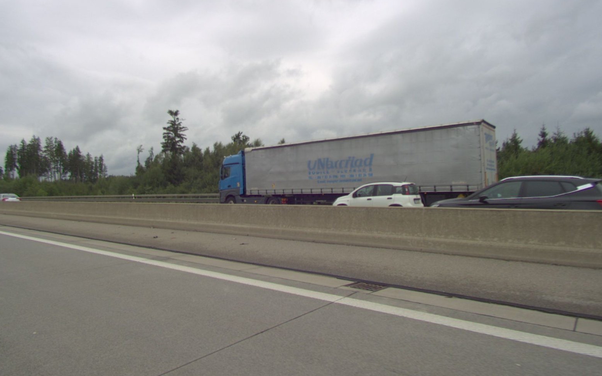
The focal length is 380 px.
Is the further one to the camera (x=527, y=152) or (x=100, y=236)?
(x=527, y=152)

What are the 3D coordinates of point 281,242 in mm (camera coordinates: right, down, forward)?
(-503, 1372, 9858)

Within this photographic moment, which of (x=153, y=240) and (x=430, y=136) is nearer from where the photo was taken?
(x=153, y=240)

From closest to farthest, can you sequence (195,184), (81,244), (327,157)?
(81,244), (327,157), (195,184)

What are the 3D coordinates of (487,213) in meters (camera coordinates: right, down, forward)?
(3.47, 0.46, 7.52)

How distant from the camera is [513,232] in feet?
23.6

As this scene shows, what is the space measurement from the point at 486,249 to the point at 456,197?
647cm

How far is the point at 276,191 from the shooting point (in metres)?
22.7

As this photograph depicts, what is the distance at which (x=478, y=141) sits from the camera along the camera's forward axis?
54.0ft

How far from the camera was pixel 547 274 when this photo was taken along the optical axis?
20.5 ft

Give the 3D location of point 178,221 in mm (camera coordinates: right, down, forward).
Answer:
(-4279, 1129, 13125)

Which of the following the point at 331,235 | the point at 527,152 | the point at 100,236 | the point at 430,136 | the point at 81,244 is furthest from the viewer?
the point at 430,136

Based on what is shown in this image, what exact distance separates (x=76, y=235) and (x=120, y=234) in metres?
2.07

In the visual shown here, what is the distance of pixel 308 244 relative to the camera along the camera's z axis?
9521 mm

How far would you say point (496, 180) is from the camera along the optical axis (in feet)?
52.5

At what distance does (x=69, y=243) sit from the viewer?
11434 millimetres

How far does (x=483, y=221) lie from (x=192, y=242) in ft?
24.3

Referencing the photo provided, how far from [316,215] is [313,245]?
80cm

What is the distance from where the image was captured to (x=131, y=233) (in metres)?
13.3

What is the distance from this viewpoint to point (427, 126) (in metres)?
17.6

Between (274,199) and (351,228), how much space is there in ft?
46.0

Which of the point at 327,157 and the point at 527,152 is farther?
the point at 327,157

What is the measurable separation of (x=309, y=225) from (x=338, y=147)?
1101 cm
